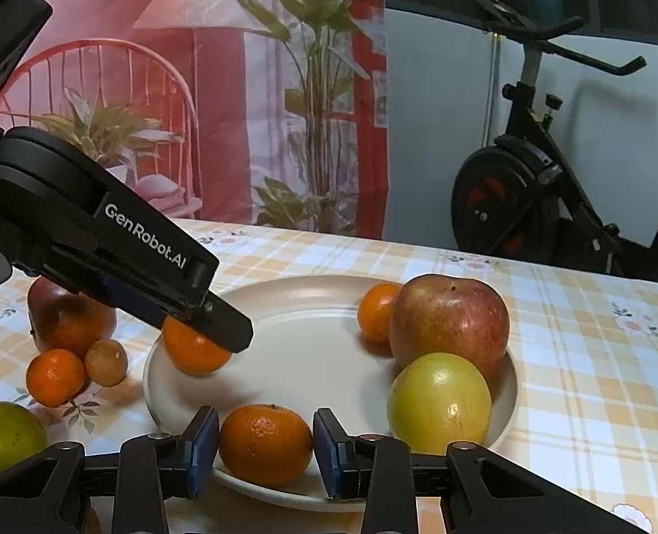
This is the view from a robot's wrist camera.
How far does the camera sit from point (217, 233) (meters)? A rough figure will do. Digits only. 0.48
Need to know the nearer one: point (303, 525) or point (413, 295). point (303, 525)
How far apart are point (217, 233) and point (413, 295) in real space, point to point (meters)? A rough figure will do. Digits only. 0.33
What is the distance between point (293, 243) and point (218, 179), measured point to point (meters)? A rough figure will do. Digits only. 0.44
